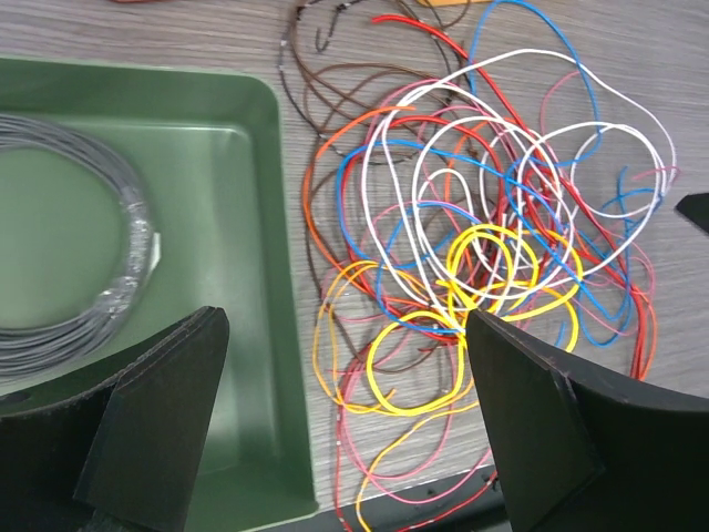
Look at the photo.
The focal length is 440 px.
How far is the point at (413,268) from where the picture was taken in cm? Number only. 28.6
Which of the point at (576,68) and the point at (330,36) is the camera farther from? point at (576,68)
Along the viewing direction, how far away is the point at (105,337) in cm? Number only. 21.1
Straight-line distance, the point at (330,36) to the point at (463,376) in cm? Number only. 23.8
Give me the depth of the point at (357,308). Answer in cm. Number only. 27.0
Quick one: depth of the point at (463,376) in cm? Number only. 29.8
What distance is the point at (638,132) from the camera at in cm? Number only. 36.5
